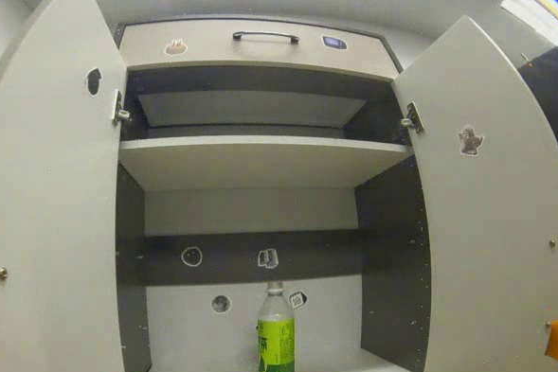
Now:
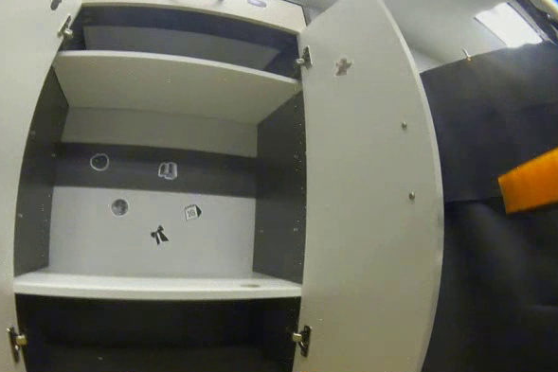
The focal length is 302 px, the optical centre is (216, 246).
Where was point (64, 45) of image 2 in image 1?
[125, 133]
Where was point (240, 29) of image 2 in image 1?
[323, 82]
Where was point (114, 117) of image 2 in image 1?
[196, 201]
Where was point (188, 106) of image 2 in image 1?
[279, 181]
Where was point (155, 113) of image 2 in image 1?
[242, 190]
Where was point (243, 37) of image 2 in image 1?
[326, 91]
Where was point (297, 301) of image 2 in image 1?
out of view
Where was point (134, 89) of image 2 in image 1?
[217, 172]
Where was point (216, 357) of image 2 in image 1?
out of view
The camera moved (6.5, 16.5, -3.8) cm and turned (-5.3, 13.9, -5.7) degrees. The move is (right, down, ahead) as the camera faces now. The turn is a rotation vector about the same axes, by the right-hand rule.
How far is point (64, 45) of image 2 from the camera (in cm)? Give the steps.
Match in image 1: (125, 133)
Lens distortion: too large to triangulate
Depth by eye ≈ 36.8 cm
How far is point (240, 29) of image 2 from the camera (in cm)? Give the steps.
Match in image 1: (323, 82)
Lens distortion: too large to triangulate
Depth by eye ≈ 47.7 cm
